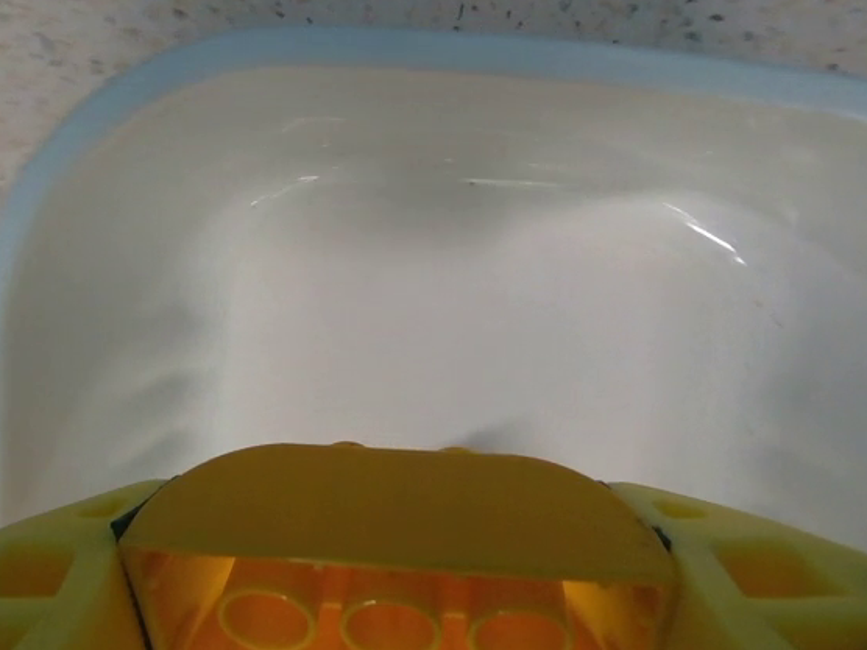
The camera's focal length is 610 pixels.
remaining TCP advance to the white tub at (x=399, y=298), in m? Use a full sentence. Counting only the direction the gripper points, the white tub at (x=399, y=298) is ahead of the jaw tips by 0.063 m.
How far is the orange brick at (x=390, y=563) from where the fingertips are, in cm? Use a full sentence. Distance from the claw tips to the orange brick at (x=390, y=563) is estimated at 3.0 cm.
